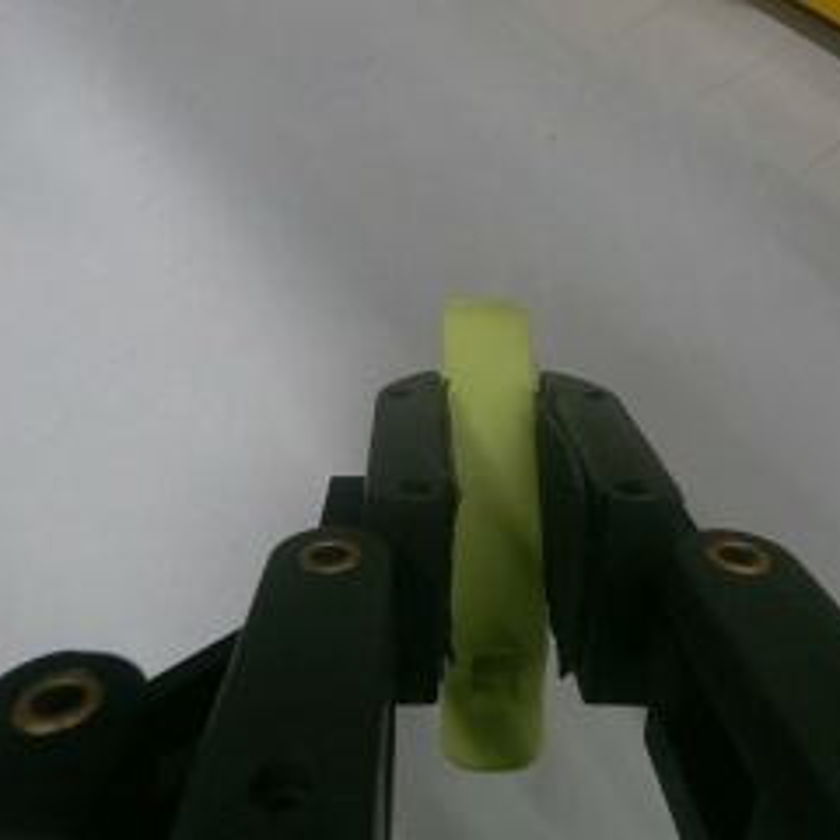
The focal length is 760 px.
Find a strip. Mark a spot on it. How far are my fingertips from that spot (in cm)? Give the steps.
Where the fingertips would meet: pixel (488, 478), depth: about 11.2 cm
Strip: pixel (488, 351), depth: about 9.8 cm
Ahead = object depth - fingertip depth = 9.8 - 11.2 = -1.4 cm
Right of the fingertips: about -0.1 cm
Down from the fingertips: about -1.7 cm
Distance = sqrt(ahead^2 + right^2 + down^2) = sqrt((-1.4)^2 + (-0.1)^2 + (-1.7)^2) = 2.2 cm
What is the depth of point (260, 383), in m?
0.145
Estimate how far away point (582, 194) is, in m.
0.168
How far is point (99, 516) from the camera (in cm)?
13.2
